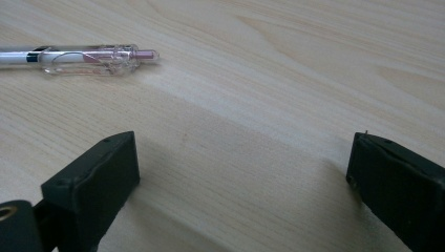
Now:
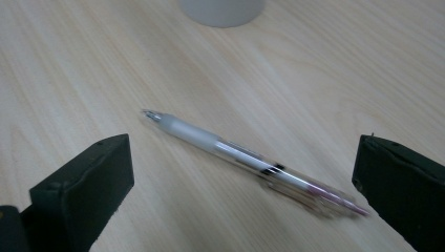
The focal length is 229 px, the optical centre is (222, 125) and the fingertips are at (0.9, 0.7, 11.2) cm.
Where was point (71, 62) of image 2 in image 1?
out of view
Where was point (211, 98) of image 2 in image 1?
out of view
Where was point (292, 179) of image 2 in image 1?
[61, 55]
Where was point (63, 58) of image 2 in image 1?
out of view
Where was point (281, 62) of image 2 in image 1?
out of view
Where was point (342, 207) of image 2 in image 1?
[122, 57]
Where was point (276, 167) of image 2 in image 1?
[35, 51]
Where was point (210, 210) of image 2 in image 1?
out of view
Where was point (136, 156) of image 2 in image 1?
out of view
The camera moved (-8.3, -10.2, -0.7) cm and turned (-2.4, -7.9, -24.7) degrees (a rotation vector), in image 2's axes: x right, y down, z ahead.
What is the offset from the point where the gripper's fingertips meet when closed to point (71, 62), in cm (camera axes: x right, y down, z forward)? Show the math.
In image 1: out of view, so can't triangulate
Depth by eye ≈ 16.9 cm
Right of the camera = (x - centre x) * depth / focal length = (71 - 222) * 16.9 / 229 = -11.1 cm
Down from the camera = (y - centre y) * depth / focal length = (62 - 125) * 16.9 / 229 = -4.6 cm
Offset = (right, down, depth) - fingertips = (-11.1, -4.6, 16.9) - (0.9, 0.7, 11.2) = (-12.0, -5.3, 5.7) cm
Is that point where the fingertips would close? no
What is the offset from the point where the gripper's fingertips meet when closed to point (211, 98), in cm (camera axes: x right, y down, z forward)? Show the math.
In image 1: out of view, so can't triangulate
Depth by eye ≈ 16.3 cm
Right of the camera = (x - centre x) * depth / focal length = (211 - 222) * 16.3 / 229 = -0.8 cm
Down from the camera = (y - centre y) * depth / focal length = (98 - 125) * 16.3 / 229 = -1.9 cm
Offset = (right, down, depth) - fingertips = (-0.8, -1.9, 16.3) - (0.9, 0.7, 11.2) = (-1.7, -2.6, 5.1) cm
Is that point where the fingertips would close? no
